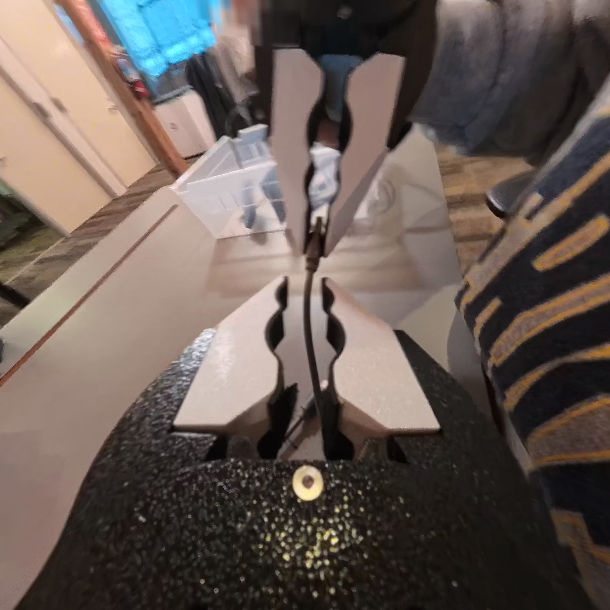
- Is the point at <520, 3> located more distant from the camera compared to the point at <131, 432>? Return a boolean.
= True
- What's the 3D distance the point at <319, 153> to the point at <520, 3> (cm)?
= 19.0
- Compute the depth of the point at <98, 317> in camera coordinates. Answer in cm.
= 40.2
